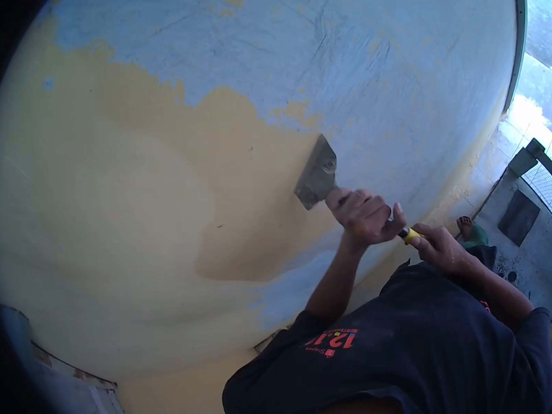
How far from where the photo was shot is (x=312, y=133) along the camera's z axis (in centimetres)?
25.0

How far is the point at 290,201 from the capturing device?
0.33m

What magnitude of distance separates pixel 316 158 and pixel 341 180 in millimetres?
109

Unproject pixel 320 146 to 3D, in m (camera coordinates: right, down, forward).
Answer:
(0.058, -0.080, 0.267)

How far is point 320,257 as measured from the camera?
617 millimetres

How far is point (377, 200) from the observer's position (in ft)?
0.86

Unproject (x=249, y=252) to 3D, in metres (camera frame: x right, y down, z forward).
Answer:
(-0.051, 0.086, 0.398)

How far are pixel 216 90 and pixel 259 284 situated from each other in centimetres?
53.2

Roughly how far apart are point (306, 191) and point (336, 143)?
0.08 metres

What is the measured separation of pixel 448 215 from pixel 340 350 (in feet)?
6.58

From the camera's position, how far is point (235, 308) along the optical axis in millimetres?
671

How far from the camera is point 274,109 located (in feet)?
0.67

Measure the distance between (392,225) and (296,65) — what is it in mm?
235

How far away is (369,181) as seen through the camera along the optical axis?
41.7cm

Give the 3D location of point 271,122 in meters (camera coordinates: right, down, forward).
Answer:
(-0.007, -0.089, 0.213)

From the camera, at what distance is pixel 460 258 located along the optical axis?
0.25 meters

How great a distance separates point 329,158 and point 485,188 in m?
2.04

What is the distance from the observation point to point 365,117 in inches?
10.73
